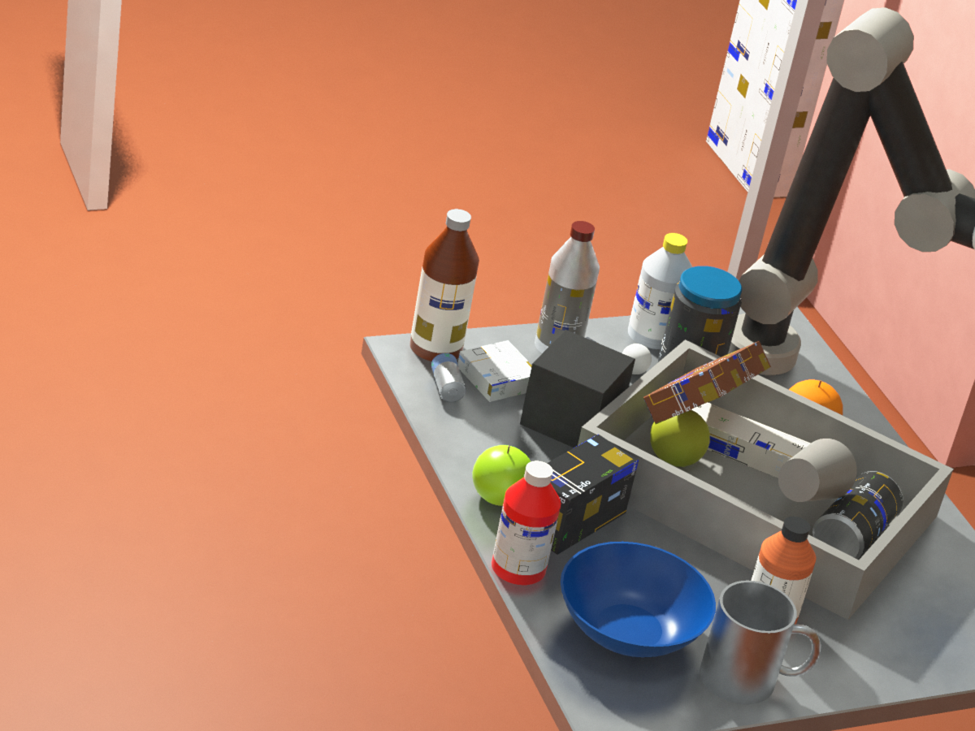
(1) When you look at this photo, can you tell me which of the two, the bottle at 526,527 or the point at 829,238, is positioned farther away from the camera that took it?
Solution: Probably the point at 829,238.
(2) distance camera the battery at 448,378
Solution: I'd estimate 282 cm.
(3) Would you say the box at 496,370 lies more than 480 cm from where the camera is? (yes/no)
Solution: no
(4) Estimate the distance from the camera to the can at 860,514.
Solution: Its depth is about 267 cm.
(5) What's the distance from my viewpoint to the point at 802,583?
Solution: Close to 253 cm.
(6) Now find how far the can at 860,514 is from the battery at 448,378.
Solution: Roughly 54 cm in a straight line.
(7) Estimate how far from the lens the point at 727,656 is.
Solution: Estimated at 244 cm.
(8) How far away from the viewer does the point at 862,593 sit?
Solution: Maybe 261 cm.
